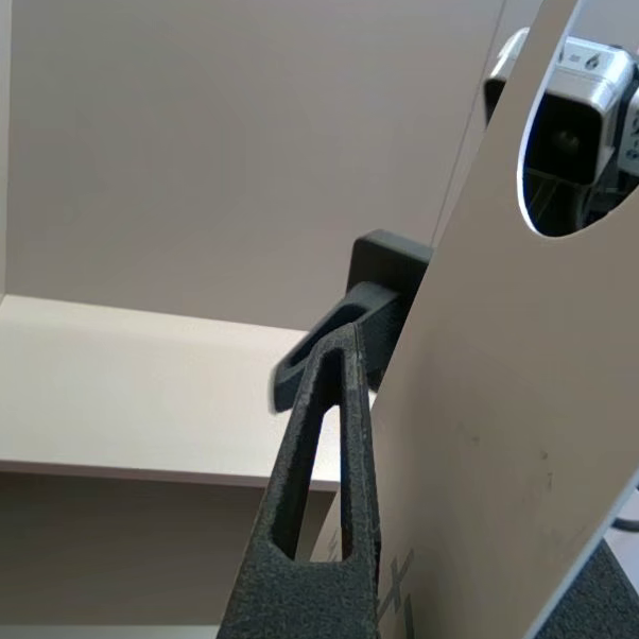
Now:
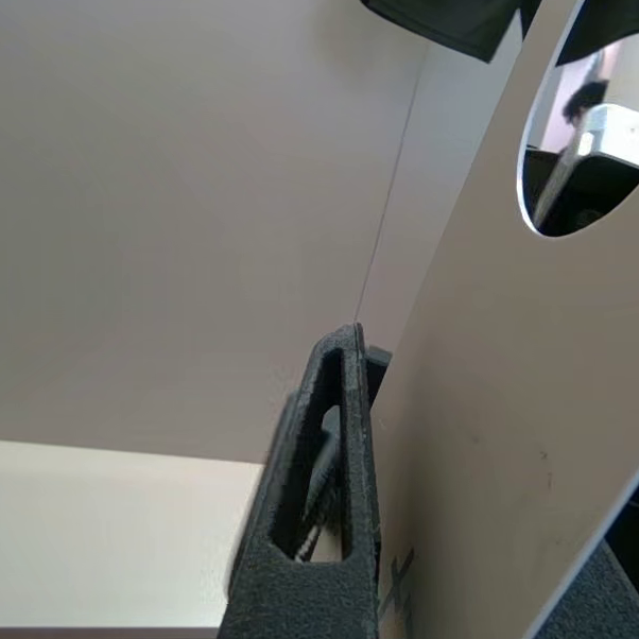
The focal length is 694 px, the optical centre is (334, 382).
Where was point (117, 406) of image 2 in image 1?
[216, 277]
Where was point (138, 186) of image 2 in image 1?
[237, 58]
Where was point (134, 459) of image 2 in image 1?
[231, 327]
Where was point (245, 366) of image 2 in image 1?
[337, 241]
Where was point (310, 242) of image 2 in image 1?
[405, 116]
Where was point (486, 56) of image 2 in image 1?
out of view
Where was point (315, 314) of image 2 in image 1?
[407, 191]
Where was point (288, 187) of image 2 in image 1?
[385, 57]
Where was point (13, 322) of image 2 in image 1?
[121, 194]
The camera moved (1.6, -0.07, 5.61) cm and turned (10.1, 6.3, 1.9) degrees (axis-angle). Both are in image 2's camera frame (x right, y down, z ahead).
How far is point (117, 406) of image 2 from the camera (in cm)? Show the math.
Match in image 1: (216, 277)
Lens distortion: small
Corrected for the turn = (216, 277) rotated by (-10.1, -6.3, -1.9) degrees = (136, 404)
Disparity in x = 136 - 117 = 19 px
Pixels from centre = 136 - 334 = -198 px
Depth = (focal length * move right - pixels from centre * move ahead) / disparity = (694 * 1.6 - (-198) * 5.61) / 19 = (1110.4 - (-1110.78)) / 19 = 2221.18 / 19 = 116.9 cm
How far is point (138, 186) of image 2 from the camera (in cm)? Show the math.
Match in image 1: (237, 58)
Lens distortion: small
Corrected for the turn = (237, 58) rotated by (-10.1, -6.3, -1.9) degrees = (158, 196)
Disparity in x = 158 - 138 = 20 px
Pixels from centre = 158 - 334 = -176 px
Depth = (focal length * move right - pixels from centre * move ahead) / disparity = (694 * 1.6 - (-176) * 5.61) / 20 = (1110.4 - (-987.36)) / 20 = 2097.76 / 20 = 104.9 cm
